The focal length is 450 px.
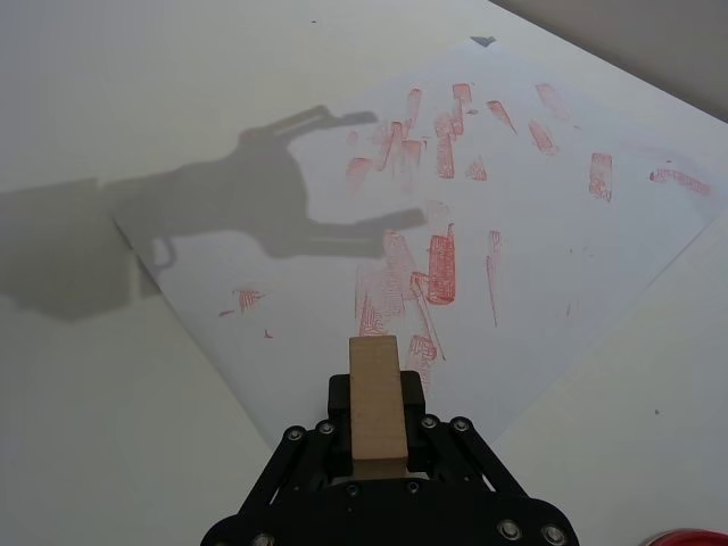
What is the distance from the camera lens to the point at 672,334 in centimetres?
21.4

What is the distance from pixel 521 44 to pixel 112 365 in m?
0.35

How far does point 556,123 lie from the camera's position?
0.29m

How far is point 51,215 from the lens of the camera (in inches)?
9.43

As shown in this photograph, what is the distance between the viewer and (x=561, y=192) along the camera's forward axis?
0.856 ft

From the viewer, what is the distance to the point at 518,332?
0.694ft

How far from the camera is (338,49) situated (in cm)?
33.1

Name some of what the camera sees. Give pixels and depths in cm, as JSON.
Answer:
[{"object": "stamp", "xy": [375, 391], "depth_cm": 15.0}]

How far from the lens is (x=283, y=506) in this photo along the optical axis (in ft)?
0.35

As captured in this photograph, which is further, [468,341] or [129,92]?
[129,92]

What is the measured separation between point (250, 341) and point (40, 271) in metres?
0.12

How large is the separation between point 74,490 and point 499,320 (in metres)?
0.19

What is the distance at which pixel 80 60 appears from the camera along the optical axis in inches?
12.42

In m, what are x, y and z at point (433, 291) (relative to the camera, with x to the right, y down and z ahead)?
(0.035, 0.009, 0.222)

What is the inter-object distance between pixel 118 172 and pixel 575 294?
26.0 cm

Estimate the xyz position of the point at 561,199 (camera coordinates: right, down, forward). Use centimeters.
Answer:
(11.5, -4.2, 25.8)

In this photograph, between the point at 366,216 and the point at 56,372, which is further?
the point at 366,216

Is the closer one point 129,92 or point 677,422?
point 677,422
